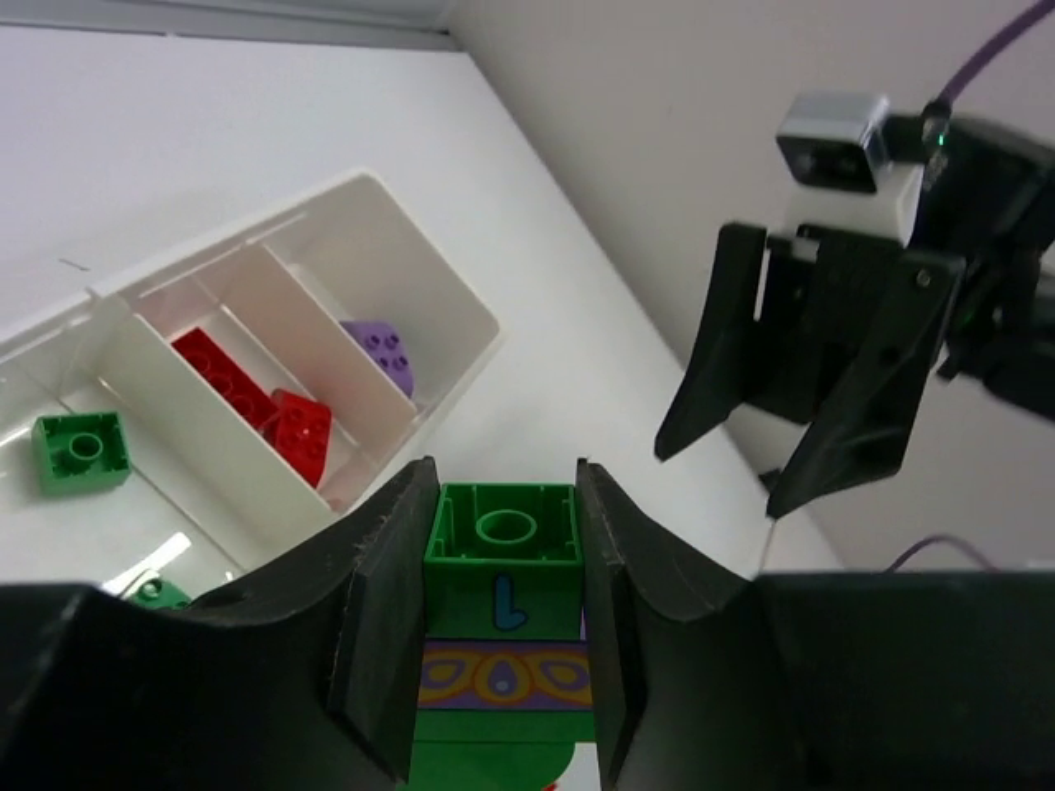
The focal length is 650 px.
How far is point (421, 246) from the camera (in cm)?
41.9
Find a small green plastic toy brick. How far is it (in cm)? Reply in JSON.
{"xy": [78, 449], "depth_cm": 29.5}
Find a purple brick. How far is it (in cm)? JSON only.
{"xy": [379, 338], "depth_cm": 41.3}
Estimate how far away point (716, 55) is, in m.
0.691
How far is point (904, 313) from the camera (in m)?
0.268
